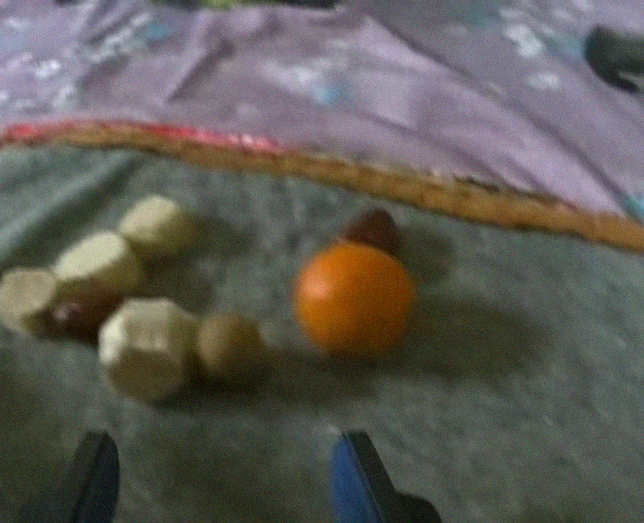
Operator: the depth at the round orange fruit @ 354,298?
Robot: 6.2 in
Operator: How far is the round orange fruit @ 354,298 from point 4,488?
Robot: 4.8 in
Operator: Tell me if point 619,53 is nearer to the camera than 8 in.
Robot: Nope
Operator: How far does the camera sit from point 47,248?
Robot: 8.6 in
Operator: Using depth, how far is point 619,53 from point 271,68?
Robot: 8.2 in
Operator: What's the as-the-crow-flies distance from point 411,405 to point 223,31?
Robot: 11.7 in
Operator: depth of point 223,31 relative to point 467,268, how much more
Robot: 6.5 in
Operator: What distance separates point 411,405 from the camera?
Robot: 6.4 in
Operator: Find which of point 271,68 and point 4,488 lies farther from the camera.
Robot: Point 271,68
